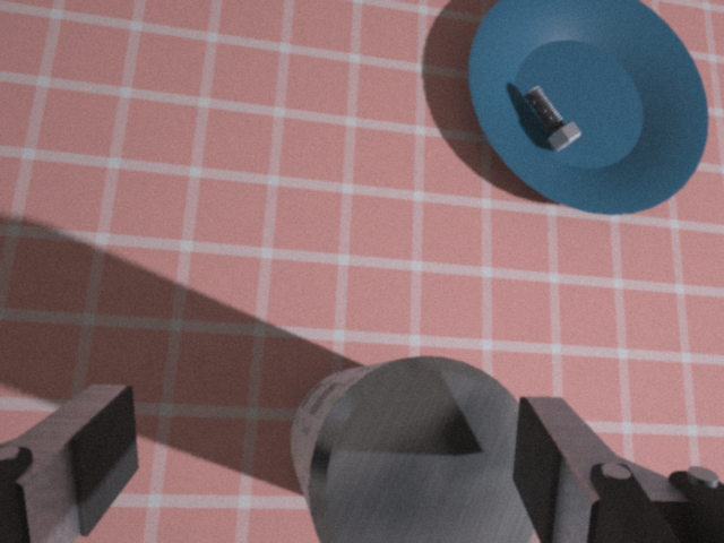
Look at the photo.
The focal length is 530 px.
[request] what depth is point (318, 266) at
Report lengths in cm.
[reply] 26.9 centimeters.
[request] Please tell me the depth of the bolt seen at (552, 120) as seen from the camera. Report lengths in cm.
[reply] 29.2 centimeters.
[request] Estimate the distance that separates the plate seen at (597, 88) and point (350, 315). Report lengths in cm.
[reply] 20.5 centimeters.
